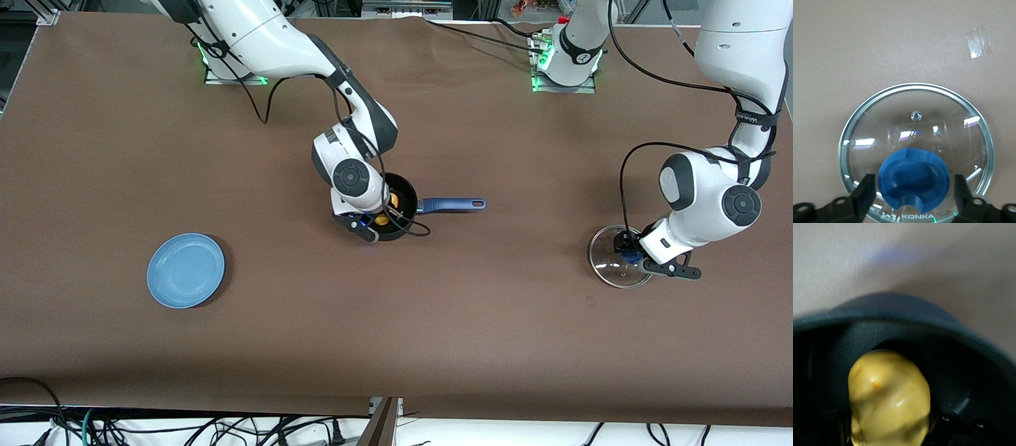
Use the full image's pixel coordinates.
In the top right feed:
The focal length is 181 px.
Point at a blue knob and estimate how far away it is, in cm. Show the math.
Pixel: (914, 179)
Edge pixels: (878, 174), (949, 186)
Span in the image = sqrt((949 - 878)^2 + (186 - 174)^2) = 72 px
Real span: about 6.6 cm
Depth = focal length * real span / span in the image = 181 * 6.6 / 72 = 16.6 cm
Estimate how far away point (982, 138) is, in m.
0.200
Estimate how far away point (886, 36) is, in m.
0.186
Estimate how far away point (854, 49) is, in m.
0.187
